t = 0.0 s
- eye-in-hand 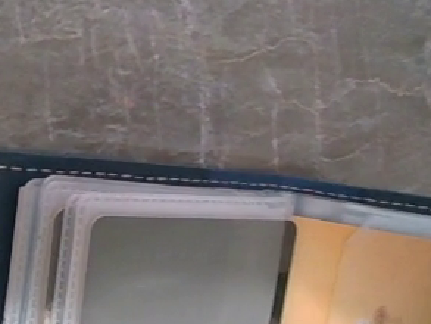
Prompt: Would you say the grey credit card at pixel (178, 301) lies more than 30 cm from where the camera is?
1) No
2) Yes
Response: 1

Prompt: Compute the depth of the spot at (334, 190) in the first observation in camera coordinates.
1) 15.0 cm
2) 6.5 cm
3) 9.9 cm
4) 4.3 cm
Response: 1

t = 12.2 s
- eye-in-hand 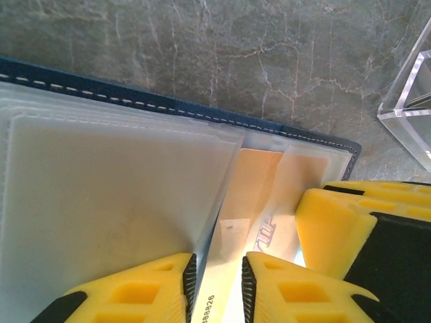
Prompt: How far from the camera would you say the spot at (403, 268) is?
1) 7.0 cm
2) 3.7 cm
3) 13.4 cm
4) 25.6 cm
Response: 1

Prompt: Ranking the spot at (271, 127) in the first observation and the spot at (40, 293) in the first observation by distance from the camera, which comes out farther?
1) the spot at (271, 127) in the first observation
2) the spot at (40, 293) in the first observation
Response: 1

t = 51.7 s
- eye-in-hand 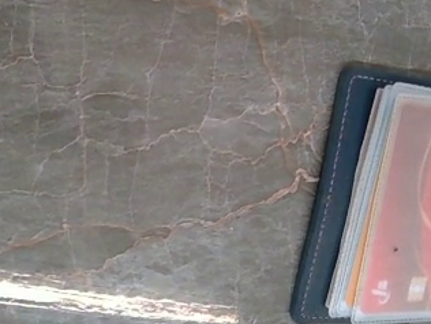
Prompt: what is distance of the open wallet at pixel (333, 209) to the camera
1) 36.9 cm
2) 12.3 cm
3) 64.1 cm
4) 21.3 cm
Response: 4

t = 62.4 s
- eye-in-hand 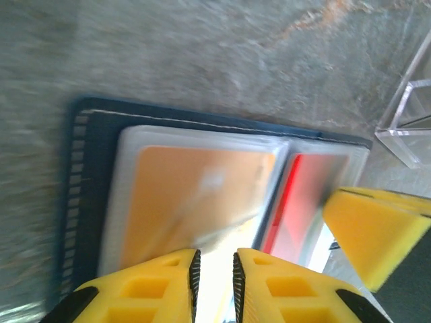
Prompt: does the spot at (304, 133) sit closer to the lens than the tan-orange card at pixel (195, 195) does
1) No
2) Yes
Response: 1

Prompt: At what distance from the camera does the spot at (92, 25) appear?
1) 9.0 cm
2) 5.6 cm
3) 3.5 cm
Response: 2

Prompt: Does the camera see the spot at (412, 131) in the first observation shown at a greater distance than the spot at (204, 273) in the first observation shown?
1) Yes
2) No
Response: 1

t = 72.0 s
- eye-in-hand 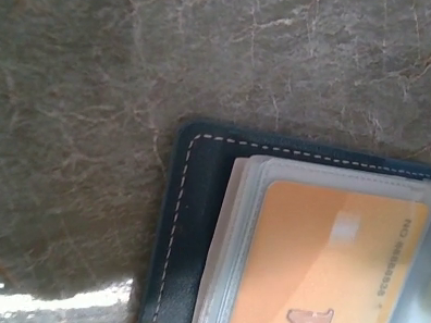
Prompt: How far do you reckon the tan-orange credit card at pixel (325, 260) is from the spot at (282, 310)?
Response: 1.8 cm

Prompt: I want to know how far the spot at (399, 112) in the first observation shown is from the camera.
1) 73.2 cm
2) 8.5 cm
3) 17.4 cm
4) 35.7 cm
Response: 3

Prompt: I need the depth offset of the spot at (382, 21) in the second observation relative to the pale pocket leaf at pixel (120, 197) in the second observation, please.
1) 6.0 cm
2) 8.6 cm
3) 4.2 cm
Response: 3

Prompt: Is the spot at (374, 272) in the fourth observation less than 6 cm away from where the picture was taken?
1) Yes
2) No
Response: 2

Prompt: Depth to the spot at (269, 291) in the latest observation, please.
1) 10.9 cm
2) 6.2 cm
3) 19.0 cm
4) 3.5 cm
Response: 1

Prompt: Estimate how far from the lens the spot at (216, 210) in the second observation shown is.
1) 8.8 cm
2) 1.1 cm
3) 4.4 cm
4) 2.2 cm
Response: 1

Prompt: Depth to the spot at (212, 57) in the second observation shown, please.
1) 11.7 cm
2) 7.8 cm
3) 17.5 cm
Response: 2

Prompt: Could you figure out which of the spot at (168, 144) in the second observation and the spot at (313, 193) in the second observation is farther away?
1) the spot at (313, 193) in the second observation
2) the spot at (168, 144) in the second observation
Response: 1

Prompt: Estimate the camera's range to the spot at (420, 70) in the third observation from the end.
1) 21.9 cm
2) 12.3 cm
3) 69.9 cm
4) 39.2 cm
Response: 1

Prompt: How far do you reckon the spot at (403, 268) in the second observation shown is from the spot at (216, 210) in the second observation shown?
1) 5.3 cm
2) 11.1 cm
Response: 1

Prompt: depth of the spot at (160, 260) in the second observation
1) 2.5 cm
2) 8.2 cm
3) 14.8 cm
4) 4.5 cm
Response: 2

